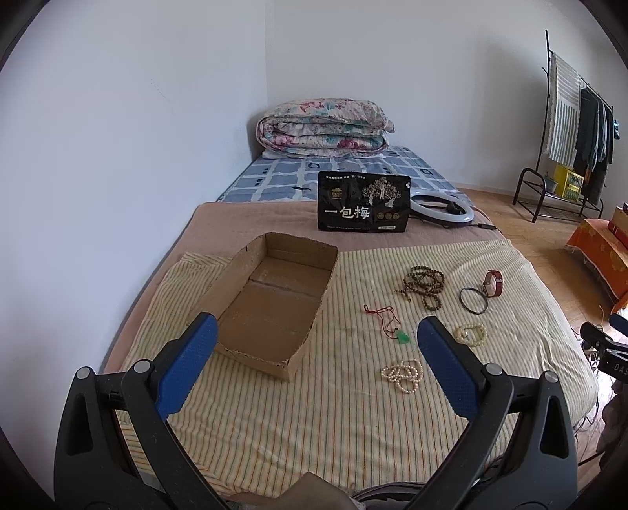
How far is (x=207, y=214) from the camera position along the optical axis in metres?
0.68

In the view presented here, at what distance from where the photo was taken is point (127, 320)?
1.170 ft

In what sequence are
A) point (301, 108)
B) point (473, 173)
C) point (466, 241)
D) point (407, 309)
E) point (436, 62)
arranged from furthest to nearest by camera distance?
point (473, 173)
point (436, 62)
point (301, 108)
point (466, 241)
point (407, 309)

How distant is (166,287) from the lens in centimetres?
43.1

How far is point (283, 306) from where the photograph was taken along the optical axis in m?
0.41

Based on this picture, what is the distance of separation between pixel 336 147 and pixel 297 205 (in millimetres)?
670

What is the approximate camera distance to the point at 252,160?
1.29 meters

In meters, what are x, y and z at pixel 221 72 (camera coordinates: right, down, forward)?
(-0.377, -0.699, 0.729)

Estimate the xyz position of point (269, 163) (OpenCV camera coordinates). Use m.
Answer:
(-0.240, -0.435, 1.194)

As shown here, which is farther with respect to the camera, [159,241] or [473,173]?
[473,173]

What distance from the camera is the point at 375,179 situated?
0.56 metres

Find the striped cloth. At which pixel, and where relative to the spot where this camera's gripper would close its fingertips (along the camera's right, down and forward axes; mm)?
(314,424), offset (-1, 192, 118)

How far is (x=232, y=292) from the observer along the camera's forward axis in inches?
16.17

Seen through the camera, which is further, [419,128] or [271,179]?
[419,128]

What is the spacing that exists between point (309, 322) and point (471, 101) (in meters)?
2.03

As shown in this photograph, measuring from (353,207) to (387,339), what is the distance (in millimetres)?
339

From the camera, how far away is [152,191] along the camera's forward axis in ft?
1.55

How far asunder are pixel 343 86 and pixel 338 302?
5.172 ft
